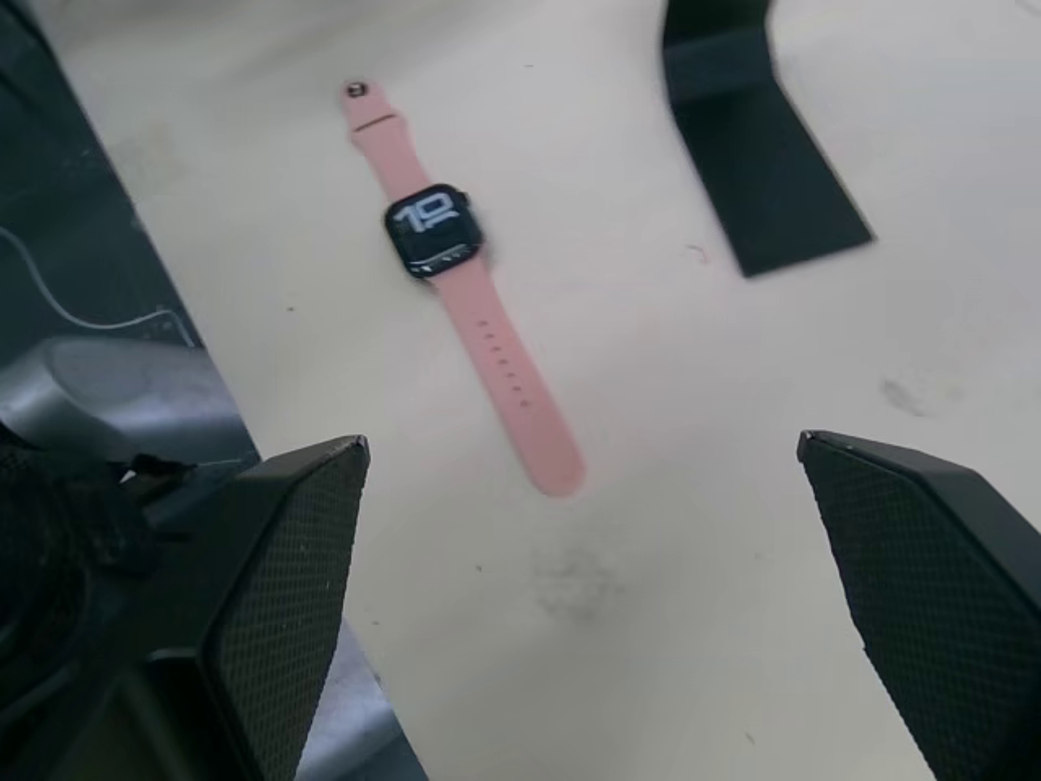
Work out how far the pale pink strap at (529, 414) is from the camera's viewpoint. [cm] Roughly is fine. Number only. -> 24
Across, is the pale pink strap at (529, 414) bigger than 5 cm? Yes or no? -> No.
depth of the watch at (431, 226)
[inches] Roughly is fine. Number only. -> 10
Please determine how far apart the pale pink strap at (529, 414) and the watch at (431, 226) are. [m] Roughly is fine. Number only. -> 0.09
